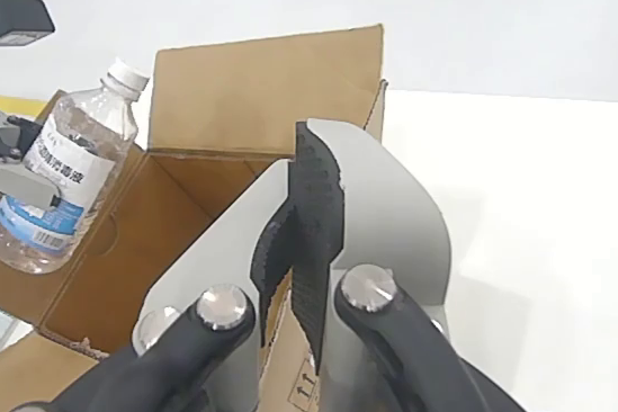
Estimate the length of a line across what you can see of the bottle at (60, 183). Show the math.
Real size: about 17.9 cm
Edges: (14, 267), (126, 66)
Size in pixels = sqrt((126 - 14)^2 + (267 - 66)^2) = 230 px
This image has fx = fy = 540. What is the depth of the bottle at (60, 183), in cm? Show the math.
Distance = focal length * real size / size in pixels = 540 * 17.9 / 230 = 42.0 cm
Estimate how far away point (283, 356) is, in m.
0.40
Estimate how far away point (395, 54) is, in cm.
179.7
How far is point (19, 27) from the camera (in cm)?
41.0
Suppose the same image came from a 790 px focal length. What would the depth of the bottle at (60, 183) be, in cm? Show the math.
Distance = focal length * real size / size in pixels = 790 * 17.9 / 230 = 61.5 cm
